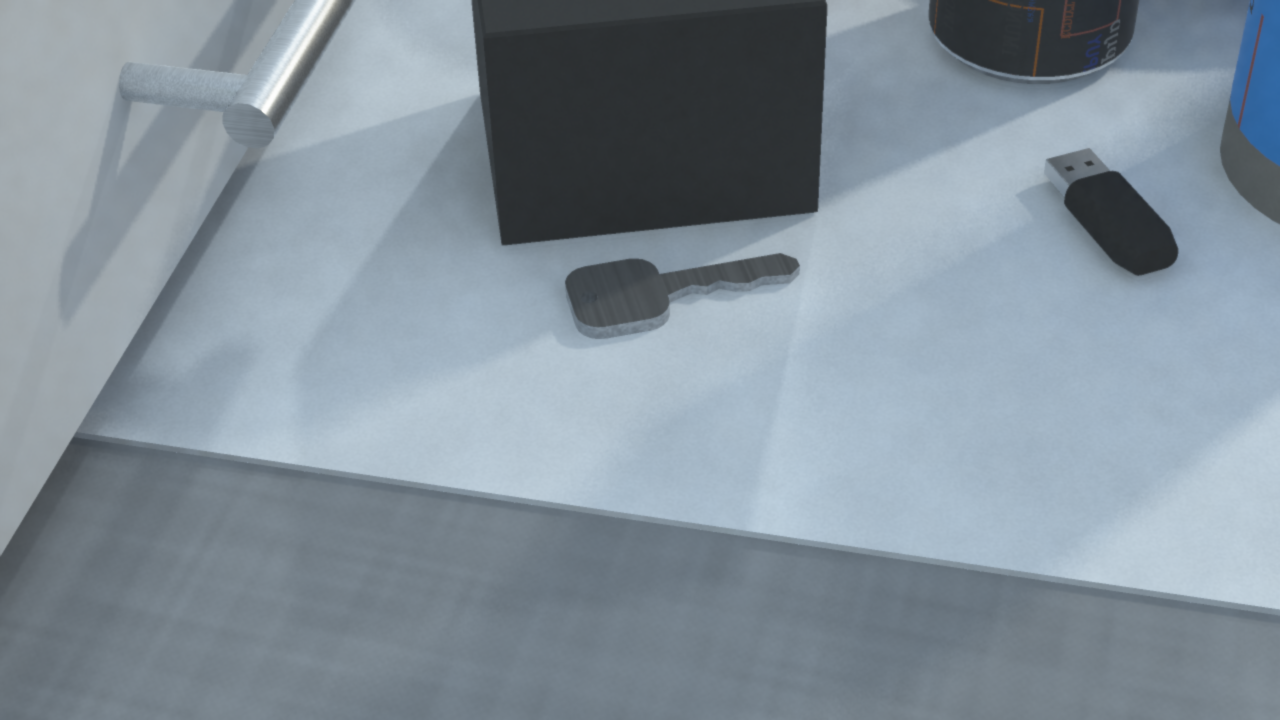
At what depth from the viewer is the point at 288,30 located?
1.371 feet

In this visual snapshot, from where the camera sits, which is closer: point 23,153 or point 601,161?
point 23,153

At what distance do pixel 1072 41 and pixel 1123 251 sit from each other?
0.236 ft

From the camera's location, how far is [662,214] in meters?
0.474

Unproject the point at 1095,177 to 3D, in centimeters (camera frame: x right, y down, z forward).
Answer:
(10.6, -4.3, 47.4)

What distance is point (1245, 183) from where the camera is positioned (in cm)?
47.9

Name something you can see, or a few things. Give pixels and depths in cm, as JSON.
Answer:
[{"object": "plug", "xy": [1113, 212], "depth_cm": 46.5}]

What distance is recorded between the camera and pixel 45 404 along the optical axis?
0.398 m

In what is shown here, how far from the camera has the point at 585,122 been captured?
0.453 m

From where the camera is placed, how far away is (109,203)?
41.4 centimetres

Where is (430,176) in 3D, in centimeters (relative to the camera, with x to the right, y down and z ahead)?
(-5.1, -4.5, 49.5)

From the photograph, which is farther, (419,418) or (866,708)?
(419,418)

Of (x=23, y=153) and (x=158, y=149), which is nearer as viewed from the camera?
(x=23, y=153)

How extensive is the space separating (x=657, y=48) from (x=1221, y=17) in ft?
0.589

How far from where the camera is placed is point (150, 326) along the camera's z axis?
45.7 centimetres

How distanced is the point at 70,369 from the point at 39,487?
0.96 inches

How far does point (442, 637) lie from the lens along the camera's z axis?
1.281 ft
